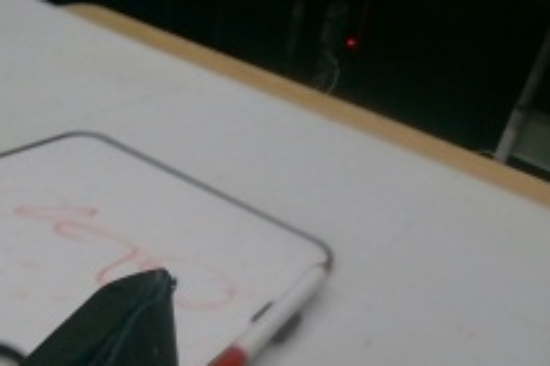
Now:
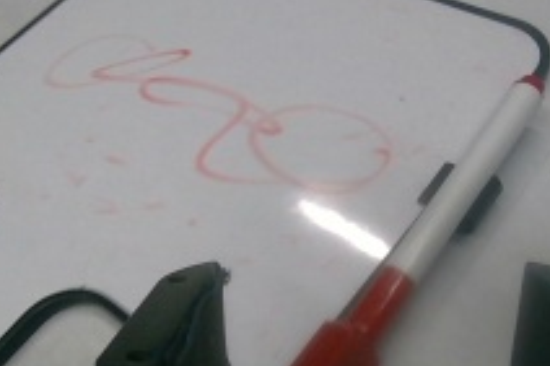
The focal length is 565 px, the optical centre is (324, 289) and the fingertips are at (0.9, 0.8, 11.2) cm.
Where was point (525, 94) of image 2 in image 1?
[317, 272]
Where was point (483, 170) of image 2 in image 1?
[292, 306]
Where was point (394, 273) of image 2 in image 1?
[238, 351]
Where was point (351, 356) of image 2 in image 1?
out of view
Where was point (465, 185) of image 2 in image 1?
[281, 312]
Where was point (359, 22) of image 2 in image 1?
[218, 220]
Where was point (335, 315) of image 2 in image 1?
out of view
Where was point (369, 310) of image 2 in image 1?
out of view
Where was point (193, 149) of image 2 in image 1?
[95, 268]
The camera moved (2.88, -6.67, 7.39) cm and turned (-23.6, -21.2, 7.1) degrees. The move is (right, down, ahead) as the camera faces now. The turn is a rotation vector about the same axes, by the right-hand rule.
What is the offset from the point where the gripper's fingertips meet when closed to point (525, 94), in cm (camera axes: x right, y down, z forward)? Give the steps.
Same point in image 1: (317, 272)
Lens distortion: small
Corrected for the turn = (317, 272) rotated by (23.6, 21.2, -7.1) degrees = (530, -5)
Shift in y = -5 − 94 = -99 px
Pixels from centre = -5 − 289 = -294 px
Depth = (focal length × move down − pixels from centre × move ahead) / shift = (565 × (-6.67) − (-294) × 7.39) / (-99) = (-3768.55 − (-2172.66)) / (-99) = -1595.89 / (-99) = 16.1 cm
Right of the camera = (x − centre x) × depth / focal length = (525 − 324) × 16.1 / 565 = 5.7 cm
Down from the camera = (y − centre y) × depth / focal length = (94 − 289) × 16.1 / 565 = -5.6 cm
From the fingertips = (right, down, depth) − fingertips = (5.7, -5.6, 16.1) − (0.9, 0.8, 11.2) = (4.8, -6.4, 4.9) cm
Between the fingers? no
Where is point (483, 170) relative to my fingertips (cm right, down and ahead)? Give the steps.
Same point in image 1: (292, 306)
Lens distortion: small
Corrected for the turn = (292, 306) rotated by (23.6, 21.2, -7.1) degrees = (502, 44)
Shift in y = 44 − 170 = -126 px
Pixels from centre = 44 − 289 = -245 px
Depth = (focal length × move down − pixels from centre × move ahead) / shift = (565 × (-6.67) − (-245) × 7.39) / (-126) = (-3768.55 − (-1810.55)) / (-126) = -1958 / (-126) = 15.5 cm
Right of the camera = (x − centre x) × depth / focal length = (483 − 324) × 15.5 / 565 = 4.4 cm
Down from the camera = (y − centre y) × depth / focal length = (170 − 289) × 15.5 / 565 = -3.3 cm
From the fingertips = (right, down, depth) − fingertips = (4.4, -3.3, 15.5) − (0.9, 0.8, 11.2) = (3.5, -4.1, 4.3) cm
Between the fingers? no
